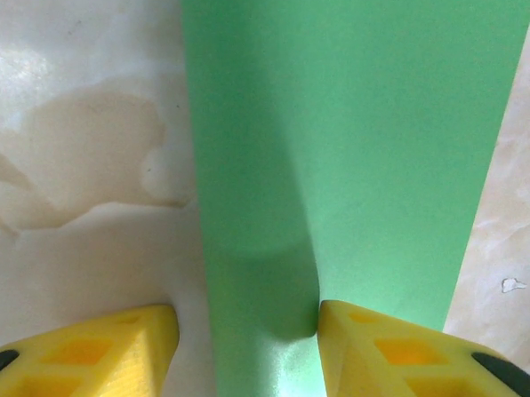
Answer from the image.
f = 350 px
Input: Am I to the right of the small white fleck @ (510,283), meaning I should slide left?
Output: no
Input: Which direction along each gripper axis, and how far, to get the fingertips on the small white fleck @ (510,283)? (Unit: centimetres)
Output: right by 10.5 centimeters / down by 2.1 centimeters / forward by 3.7 centimeters
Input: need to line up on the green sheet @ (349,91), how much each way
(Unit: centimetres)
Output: right by 2.5 centimeters / up by 5.6 centimeters
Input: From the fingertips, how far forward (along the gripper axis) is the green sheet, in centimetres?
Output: 1.4 centimeters
